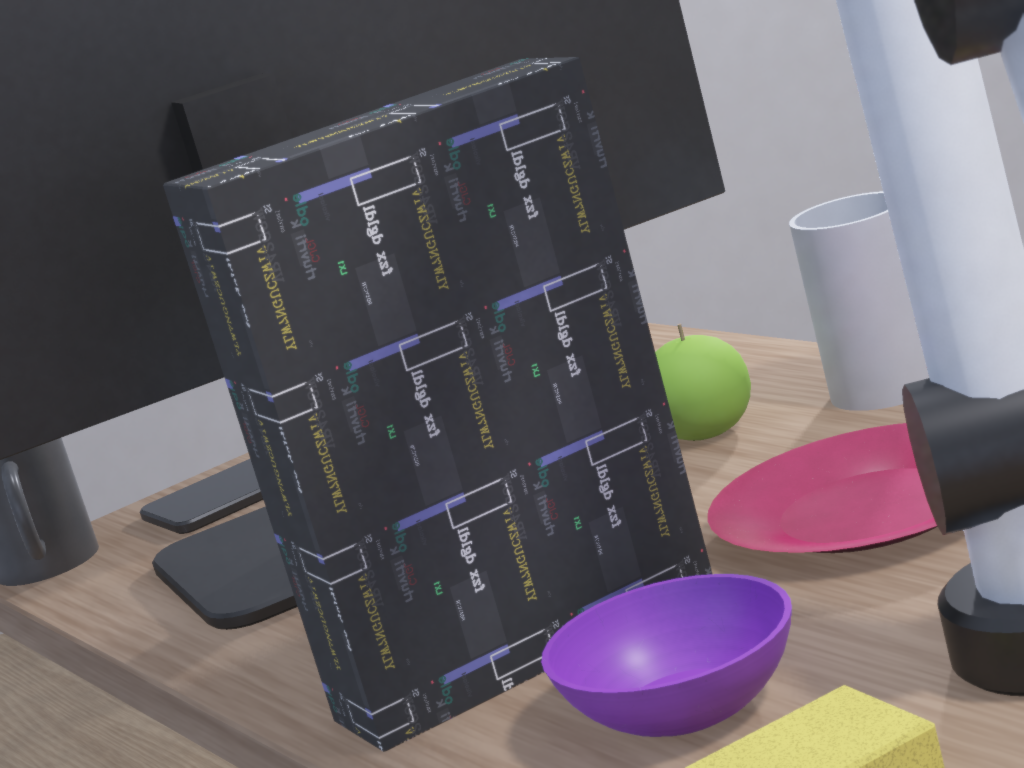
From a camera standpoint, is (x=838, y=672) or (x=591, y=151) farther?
(x=591, y=151)

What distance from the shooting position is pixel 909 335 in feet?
3.992

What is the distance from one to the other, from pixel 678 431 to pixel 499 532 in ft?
0.945

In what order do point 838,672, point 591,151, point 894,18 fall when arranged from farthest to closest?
point 591,151, point 838,672, point 894,18

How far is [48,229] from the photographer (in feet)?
3.812

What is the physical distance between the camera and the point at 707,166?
132.2 centimetres

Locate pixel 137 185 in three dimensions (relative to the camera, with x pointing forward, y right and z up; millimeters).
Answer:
(1178, -211, 112)

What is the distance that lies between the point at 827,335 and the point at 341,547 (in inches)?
15.99

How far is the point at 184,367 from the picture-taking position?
1.205 metres

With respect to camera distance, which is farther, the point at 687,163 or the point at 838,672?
the point at 687,163

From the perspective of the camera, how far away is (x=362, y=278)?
926 mm

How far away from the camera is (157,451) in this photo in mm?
3612

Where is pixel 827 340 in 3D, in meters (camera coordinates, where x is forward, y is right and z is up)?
(1.232, 0.186, 0.026)

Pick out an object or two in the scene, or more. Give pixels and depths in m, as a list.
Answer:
- box (442, 386): 0.952 m
- bowl (670, 650): 0.955 m

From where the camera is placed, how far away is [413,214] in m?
0.935

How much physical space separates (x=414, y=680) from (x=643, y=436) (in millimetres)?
162

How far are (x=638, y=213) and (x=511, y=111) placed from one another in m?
0.364

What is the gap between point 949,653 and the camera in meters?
0.878
